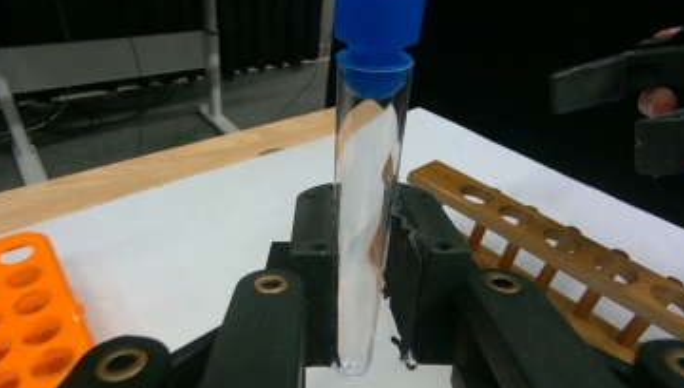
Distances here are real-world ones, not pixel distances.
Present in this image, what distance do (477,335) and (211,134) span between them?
184.0 cm

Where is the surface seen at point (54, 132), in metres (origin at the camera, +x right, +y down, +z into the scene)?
(-1.186, -0.255, 1.642)

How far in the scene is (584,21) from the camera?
895mm

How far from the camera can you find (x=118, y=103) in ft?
6.305

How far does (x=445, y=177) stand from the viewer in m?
0.300

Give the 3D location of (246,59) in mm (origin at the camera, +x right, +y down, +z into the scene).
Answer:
(-553, -768, 2364)

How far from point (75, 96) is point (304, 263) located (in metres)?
2.238

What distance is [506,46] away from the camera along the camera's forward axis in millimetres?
1050

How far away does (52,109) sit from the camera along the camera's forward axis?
1760mm

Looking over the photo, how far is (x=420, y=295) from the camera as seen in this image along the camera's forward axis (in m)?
0.078

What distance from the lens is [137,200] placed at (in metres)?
0.368

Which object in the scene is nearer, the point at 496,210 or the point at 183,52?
the point at 496,210

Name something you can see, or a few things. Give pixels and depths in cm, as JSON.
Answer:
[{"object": "tube", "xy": [367, 206], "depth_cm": 7.7}]

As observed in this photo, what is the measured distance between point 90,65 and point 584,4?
5.003 ft

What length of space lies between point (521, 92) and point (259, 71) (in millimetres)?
1793

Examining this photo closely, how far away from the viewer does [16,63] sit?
1.315 m

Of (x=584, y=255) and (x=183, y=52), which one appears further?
(x=183, y=52)

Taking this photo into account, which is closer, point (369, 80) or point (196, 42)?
point (369, 80)
